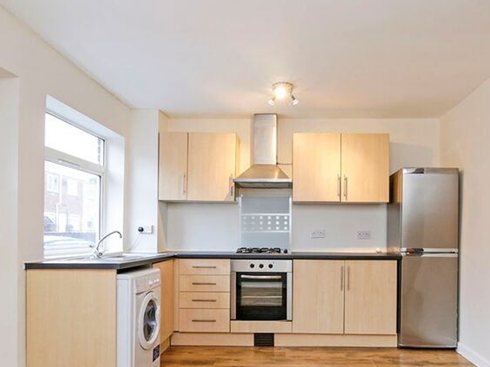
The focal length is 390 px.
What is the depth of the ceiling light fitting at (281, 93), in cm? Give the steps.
Opposite edges: (268, 100), (298, 101)
Real size ≈ 26.6 cm
Apparent size = √((298 - 268)² + (101 - 100)²) = 30 px
Depth = focal length · real size / apparent size = 390 · 26.6 / 30 = 345.8 cm
